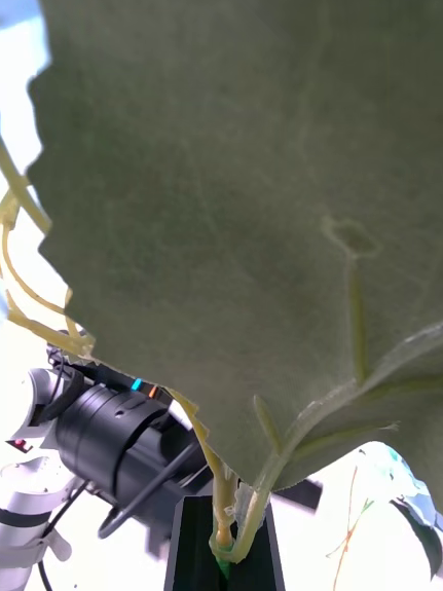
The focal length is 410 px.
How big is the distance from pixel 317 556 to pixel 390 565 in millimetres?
135

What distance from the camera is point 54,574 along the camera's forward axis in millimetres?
2178

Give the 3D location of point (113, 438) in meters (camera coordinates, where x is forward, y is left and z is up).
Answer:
(0.305, 0.083, -0.109)

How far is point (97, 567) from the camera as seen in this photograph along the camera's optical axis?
2.168 meters

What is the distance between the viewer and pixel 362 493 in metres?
0.581

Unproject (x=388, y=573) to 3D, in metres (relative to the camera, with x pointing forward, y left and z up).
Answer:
(0.459, -0.194, -0.323)

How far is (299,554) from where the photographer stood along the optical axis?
0.555 metres

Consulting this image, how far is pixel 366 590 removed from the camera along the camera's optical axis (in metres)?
0.474

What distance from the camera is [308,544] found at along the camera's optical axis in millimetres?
590

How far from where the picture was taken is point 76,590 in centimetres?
216.3

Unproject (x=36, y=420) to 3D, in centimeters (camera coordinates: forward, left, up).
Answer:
(33.4, 15.6, -10.6)

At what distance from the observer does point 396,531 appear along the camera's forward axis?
0.484m

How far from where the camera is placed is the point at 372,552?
499 millimetres
